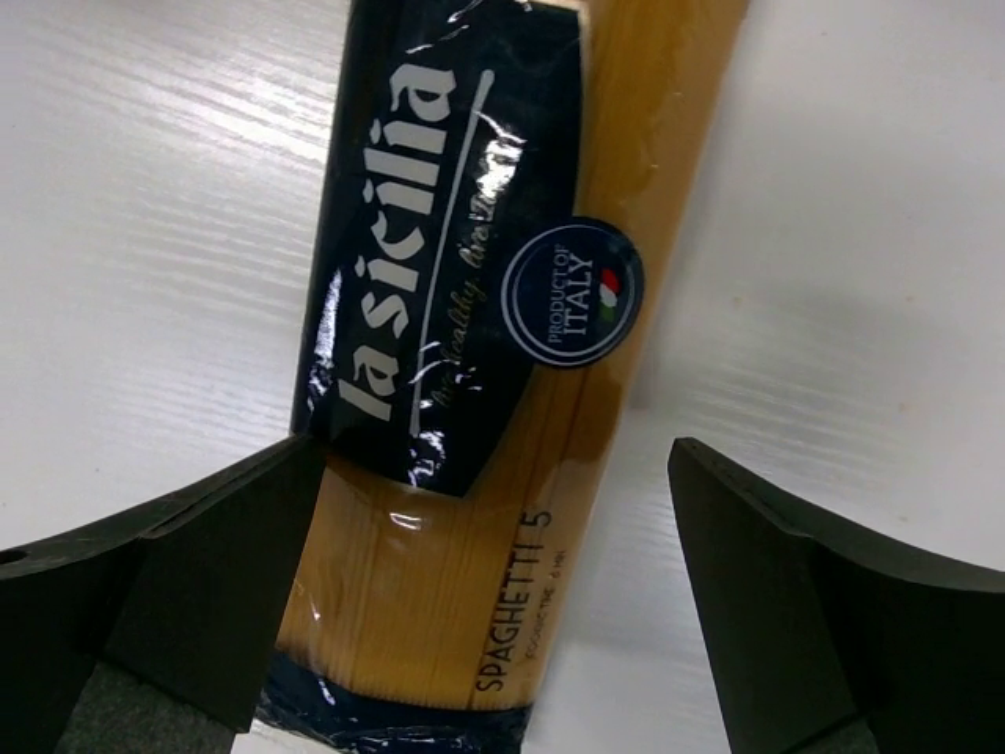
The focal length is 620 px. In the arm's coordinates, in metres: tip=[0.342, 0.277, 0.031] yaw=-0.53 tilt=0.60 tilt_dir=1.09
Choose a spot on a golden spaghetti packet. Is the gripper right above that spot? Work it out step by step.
Golden spaghetti packet: pixel (471, 314)
Going straight down, the gripper lands at: (492, 451)
Offset right in the image ≈ -0.003 m
Offset up in the image ≈ 0.035 m
Image right, in the arm's axes = (cos(yaw), sin(yaw)) = (cos(-0.53), sin(-0.53)) = (0.863, -0.506)
Image up, in the arm's axes = (-sin(yaw), cos(yaw)) = (0.506, 0.863)
Move = offset right × image right + offset up × image up = -0.003 × (0.863, -0.506) + 0.035 × (0.506, 0.863) = (0.015, 0.032) m
New position = tip + move = (0.342, 0.277) + (0.015, 0.032) = (0.357, 0.309) m
Distance to move = √(0.015² + 0.032²) = 0.035 m
Lined up (within 0.02 m)? 0.035 ≥ 0.02, so no
